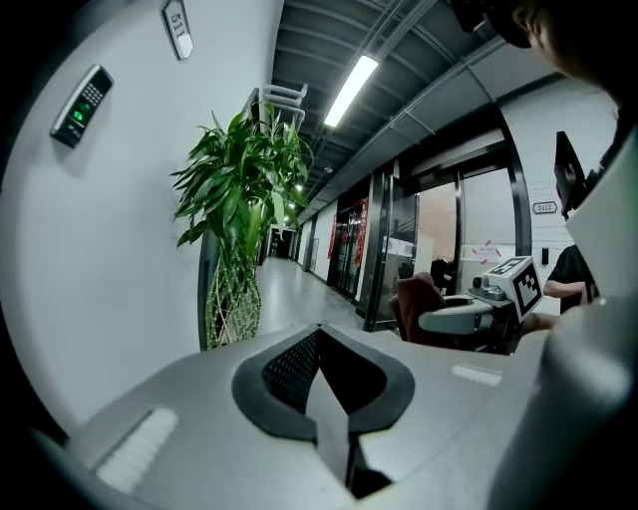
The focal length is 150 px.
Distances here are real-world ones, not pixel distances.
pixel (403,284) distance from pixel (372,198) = 3.455 metres.
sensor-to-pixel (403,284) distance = 0.183 metres.
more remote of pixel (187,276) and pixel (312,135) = Pixel (312,135).
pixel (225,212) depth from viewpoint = 0.444 metres.
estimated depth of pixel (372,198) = 3.203 metres.
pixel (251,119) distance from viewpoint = 0.472 metres.
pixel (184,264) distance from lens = 0.726 metres.
